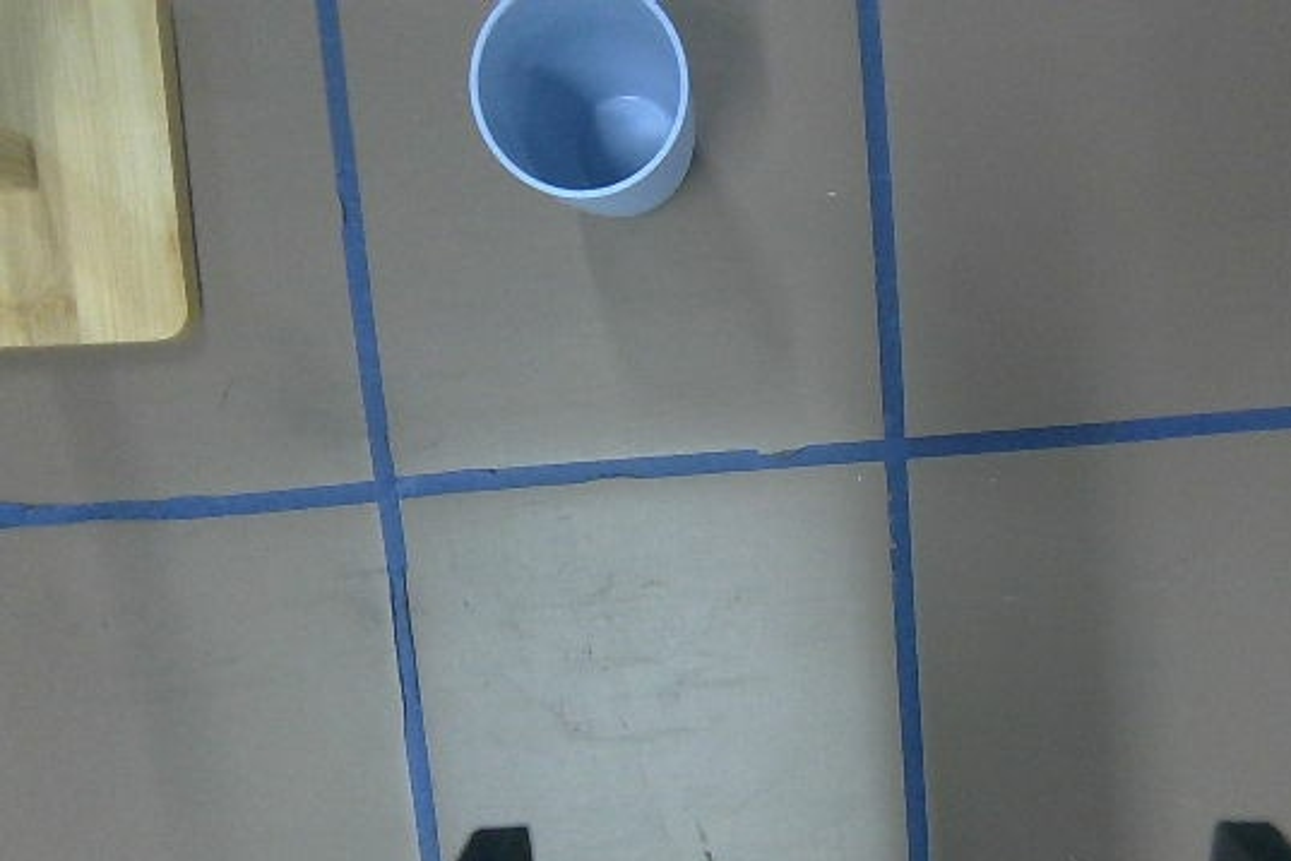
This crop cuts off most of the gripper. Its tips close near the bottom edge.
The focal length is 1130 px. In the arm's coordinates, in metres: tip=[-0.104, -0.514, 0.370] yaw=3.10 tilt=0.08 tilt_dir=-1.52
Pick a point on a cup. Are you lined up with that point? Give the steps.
Cup: pixel (580, 82)
Spot straight below the gripper: (839, 559)
Error right in the picture: about -0.106 m
Error up in the picture: about 0.208 m
Picture right, in the arm's axes = (cos(yaw), sin(yaw)) = (cos(3.10), sin(3.10)) = (-0.999, 0.042)
Picture up, in the arm's axes = (-sin(yaw), cos(yaw)) = (-0.042, -0.999)
Move = error right * picture right + error up * picture up = -0.106 * (-0.999, 0.042) + 0.208 * (-0.042, -0.999) = (0.097, -0.212) m
New position = tip + move = (-0.104, -0.514) + (0.097, -0.212) = (-0.007, -0.726) m
Length of the move = sqrt(0.097^2 + (-0.212)^2) = 0.233 m
Lined up (within 0.02 m)? 0.233 >= 0.02, so no
